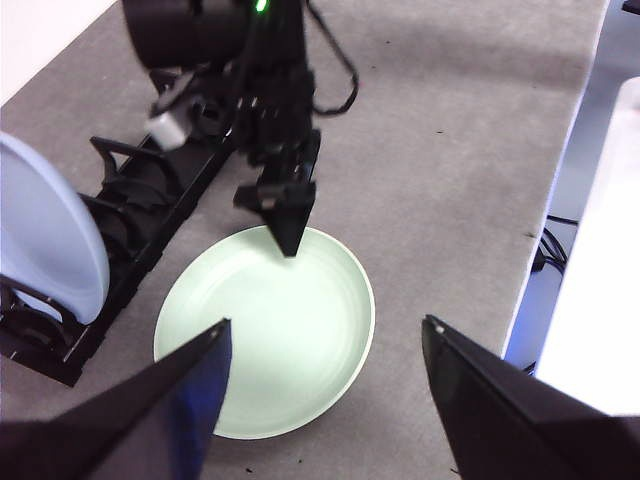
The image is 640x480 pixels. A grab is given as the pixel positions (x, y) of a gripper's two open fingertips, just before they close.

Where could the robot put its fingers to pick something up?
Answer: [[328, 61], [348, 52]]

